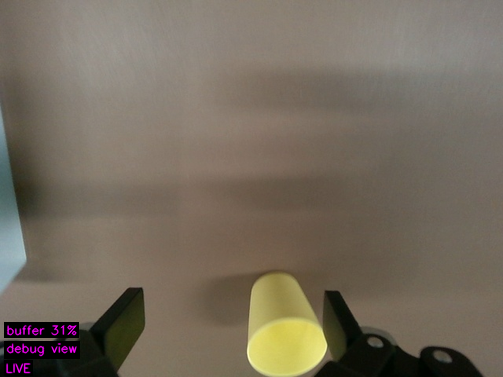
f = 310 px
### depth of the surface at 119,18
24.5 cm.

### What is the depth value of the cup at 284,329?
32.9 cm.

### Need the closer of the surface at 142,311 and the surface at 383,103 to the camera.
The surface at 142,311.

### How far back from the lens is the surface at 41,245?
31.5 cm.

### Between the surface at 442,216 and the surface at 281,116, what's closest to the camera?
The surface at 281,116.

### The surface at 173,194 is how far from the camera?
30.5 cm.

